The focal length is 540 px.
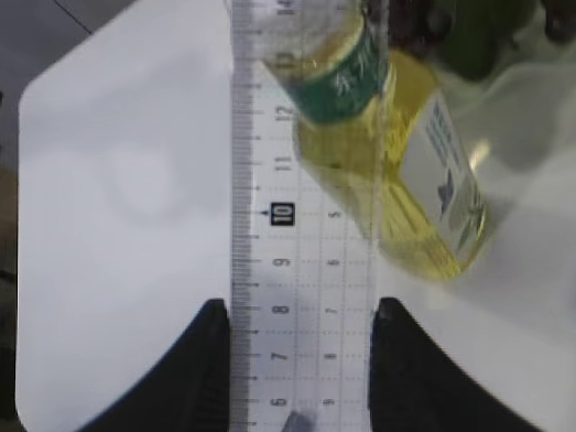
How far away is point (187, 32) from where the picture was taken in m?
0.576

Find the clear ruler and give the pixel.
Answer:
(303, 233)

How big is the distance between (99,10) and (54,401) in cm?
84.1

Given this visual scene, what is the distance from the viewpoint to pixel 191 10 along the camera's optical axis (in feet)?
1.940

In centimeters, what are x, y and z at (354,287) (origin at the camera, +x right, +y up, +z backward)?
(1.3, -1.4, -10.9)

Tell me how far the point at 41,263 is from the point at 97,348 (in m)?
0.134

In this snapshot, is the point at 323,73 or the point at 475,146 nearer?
the point at 323,73

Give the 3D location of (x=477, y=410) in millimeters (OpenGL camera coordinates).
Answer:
(26, -27, -76)

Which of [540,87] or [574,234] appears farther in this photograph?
[540,87]

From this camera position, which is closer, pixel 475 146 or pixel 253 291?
pixel 253 291

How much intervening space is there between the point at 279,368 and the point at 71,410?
0.370 metres

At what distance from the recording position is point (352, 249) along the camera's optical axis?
0.354 ft

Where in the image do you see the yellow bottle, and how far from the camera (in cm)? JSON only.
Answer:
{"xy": [401, 168], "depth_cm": 22.6}

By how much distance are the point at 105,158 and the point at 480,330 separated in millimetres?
403

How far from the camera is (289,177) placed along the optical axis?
10.6 cm

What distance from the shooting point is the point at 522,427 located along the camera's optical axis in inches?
2.84

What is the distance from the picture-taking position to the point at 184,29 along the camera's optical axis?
0.582 metres

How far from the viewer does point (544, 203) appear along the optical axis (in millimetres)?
312

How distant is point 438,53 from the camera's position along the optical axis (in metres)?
0.346
